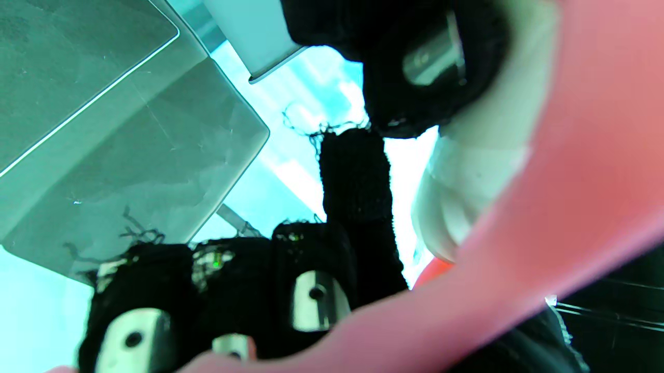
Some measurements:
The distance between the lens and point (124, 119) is 15.3 in.
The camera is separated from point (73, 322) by 13.4 in.
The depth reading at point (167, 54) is 17.0 in.
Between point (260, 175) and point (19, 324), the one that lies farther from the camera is point (260, 175).
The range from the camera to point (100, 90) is 14.7 in.
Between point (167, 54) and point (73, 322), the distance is 15.3 in.
